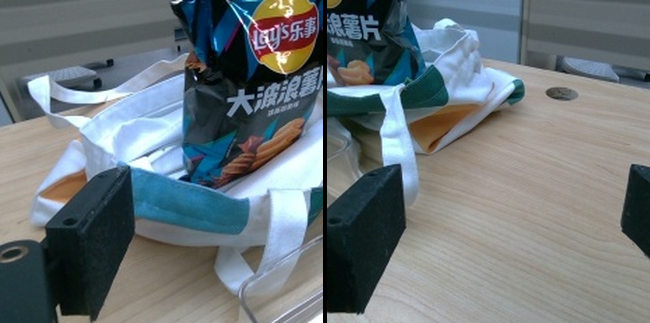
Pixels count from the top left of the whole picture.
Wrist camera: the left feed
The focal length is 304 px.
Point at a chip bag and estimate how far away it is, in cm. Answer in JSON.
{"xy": [258, 84], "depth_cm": 22.3}
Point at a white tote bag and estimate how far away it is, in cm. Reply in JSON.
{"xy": [188, 210], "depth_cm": 19.6}
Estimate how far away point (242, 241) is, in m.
0.216
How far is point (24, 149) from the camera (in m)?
0.388
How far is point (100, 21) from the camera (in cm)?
125.9
